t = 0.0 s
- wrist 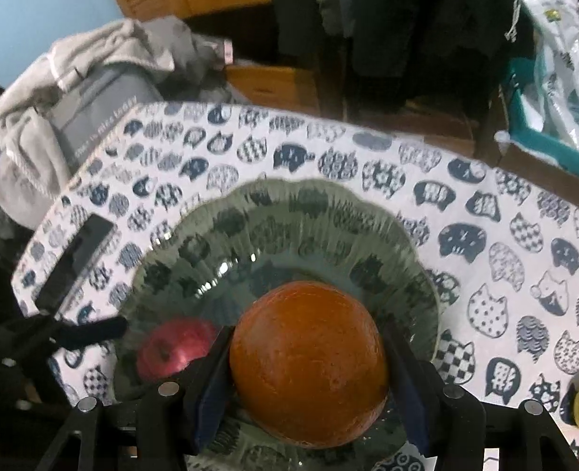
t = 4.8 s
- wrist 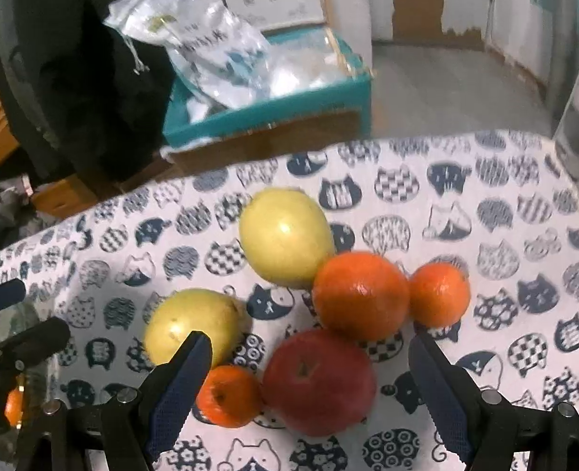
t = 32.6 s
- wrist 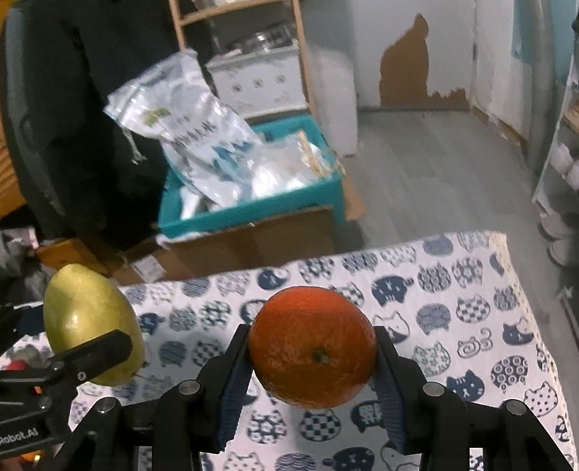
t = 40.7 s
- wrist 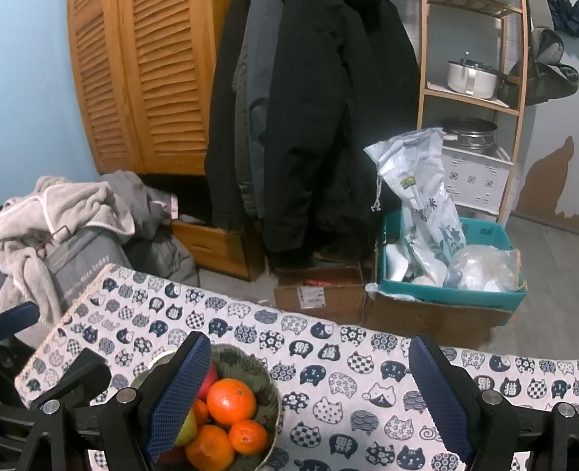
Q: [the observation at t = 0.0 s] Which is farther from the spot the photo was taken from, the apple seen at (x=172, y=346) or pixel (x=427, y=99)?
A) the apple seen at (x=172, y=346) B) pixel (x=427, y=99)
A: B
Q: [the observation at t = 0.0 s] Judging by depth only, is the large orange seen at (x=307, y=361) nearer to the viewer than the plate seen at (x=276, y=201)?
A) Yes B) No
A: A
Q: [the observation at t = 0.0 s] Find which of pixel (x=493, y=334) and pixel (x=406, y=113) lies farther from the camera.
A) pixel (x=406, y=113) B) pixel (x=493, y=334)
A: A
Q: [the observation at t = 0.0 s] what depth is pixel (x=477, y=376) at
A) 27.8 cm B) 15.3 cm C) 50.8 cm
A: B
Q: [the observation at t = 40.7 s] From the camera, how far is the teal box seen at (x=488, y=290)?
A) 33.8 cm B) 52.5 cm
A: B
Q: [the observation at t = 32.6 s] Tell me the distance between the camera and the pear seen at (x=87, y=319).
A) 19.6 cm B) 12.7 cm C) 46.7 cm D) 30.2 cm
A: B
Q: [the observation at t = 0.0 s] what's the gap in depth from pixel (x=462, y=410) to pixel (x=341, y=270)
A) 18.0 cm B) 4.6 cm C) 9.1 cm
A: A
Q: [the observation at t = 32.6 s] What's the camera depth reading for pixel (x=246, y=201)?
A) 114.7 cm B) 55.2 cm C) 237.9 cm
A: B
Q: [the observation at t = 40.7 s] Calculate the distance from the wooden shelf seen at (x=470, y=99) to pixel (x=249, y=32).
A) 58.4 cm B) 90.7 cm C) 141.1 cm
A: A
